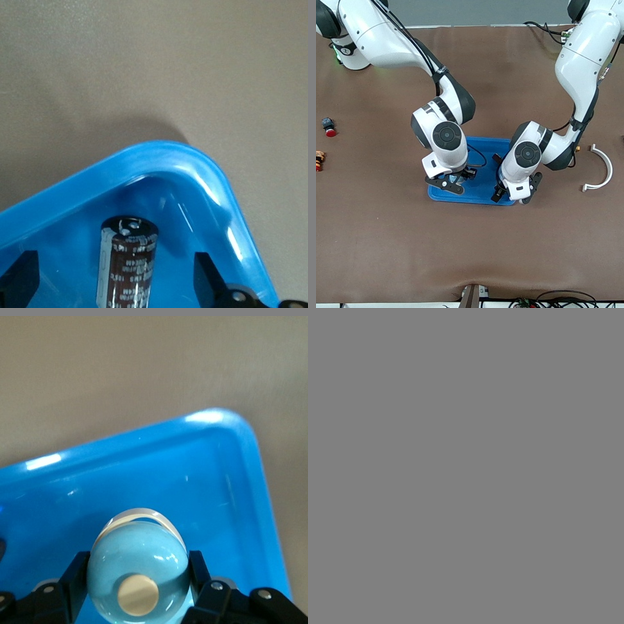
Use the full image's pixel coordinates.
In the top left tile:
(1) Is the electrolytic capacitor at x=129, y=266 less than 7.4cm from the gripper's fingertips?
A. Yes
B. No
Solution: A. Yes
